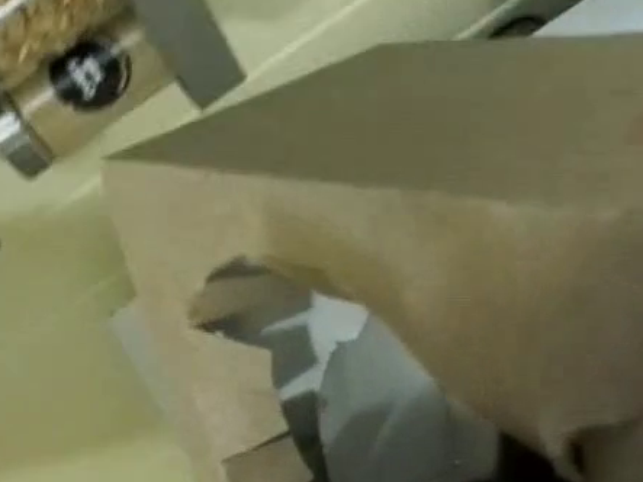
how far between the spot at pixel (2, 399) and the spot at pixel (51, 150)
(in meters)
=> 0.252 meters.
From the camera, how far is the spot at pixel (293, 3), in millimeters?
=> 595 millimeters.
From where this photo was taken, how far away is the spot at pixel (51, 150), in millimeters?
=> 466 millimeters.
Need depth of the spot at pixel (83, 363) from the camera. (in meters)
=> 0.676 meters.
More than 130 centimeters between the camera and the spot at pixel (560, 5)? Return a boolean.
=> False
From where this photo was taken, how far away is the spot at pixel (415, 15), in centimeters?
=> 65.3 centimeters.
